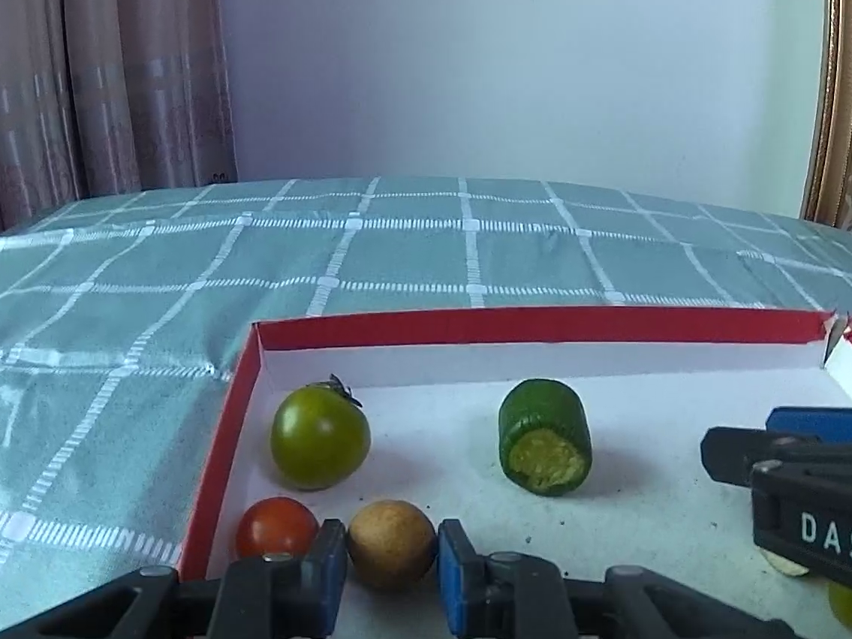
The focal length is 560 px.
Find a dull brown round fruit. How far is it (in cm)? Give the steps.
Position in the image: (391, 536)
Opposite edges: (391, 500), (391, 590)
Span in pixels = 590 - 500 = 90 px
Actual span ≈ 2.5 cm
Distance = focal length * actual span / span in pixels = 560 * 2.5 / 90 = 15.6 cm
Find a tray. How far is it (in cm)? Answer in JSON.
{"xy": [657, 377], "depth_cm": 24.9}
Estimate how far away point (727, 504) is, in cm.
18.5
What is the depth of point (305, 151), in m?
1.147
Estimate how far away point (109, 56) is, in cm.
74.8
